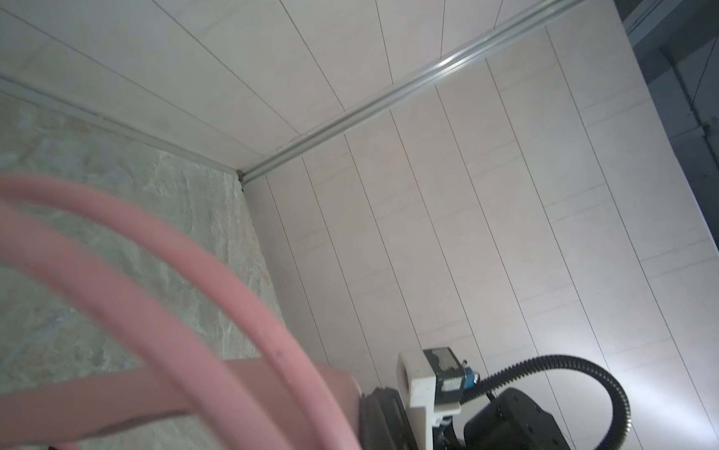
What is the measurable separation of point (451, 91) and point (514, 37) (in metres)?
0.164

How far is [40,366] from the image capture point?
10.38 inches

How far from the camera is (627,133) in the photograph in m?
0.630

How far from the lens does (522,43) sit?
0.681 m

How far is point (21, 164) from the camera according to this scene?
0.323m

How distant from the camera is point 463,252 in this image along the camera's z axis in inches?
27.17

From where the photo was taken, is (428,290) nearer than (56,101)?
No

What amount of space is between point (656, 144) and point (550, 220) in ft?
0.790

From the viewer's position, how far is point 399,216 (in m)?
0.730

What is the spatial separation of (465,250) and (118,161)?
0.706 metres

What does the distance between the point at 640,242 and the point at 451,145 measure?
0.449 metres

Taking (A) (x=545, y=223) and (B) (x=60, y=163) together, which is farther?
(A) (x=545, y=223)

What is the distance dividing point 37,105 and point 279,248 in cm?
51.6

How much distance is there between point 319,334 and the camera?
2.485ft

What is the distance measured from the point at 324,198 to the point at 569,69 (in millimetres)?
632

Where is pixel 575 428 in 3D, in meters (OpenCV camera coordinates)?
(0.491, 0.433, 0.611)

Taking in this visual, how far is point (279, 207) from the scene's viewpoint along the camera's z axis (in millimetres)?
804

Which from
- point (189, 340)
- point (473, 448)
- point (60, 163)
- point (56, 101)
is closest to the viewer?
point (189, 340)

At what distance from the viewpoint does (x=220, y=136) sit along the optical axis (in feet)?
2.088

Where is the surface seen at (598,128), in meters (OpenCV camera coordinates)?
(0.522, -0.195, 0.641)

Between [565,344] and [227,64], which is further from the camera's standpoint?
[565,344]

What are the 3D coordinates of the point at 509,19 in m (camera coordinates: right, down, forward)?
(0.329, -0.420, 0.660)

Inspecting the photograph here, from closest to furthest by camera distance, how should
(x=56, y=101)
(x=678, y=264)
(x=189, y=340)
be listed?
1. (x=189, y=340)
2. (x=56, y=101)
3. (x=678, y=264)
